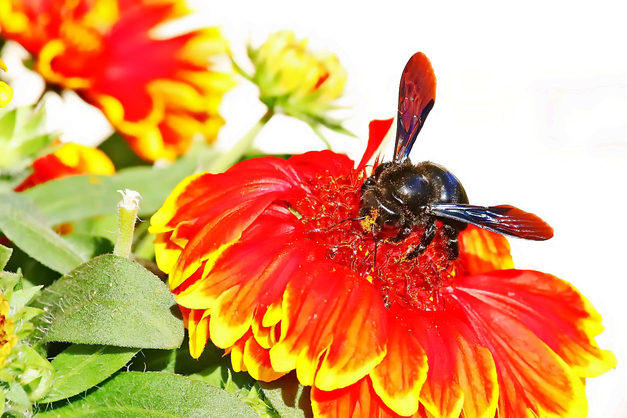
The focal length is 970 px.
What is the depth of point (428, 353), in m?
0.122
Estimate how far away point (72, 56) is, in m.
0.171
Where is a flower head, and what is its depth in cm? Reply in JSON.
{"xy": [67, 165], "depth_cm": 16.8}
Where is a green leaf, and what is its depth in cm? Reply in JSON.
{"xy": [105, 194], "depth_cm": 15.9}
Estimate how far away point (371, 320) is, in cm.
12.0
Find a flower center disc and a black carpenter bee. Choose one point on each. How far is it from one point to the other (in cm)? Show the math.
Flower center disc: at (362, 244), depth: about 13.3 cm
Black carpenter bee: at (430, 184), depth: about 13.6 cm
Difference in the image plane: about 1.3 cm
Depth difference = 13.6 - 13.3 = 0.3 cm
Straight-line distance = sqrt(difference in the image plane^2 + depth difference^2) = sqrt(1.3^2 + 0.3^2) = 1.3 cm
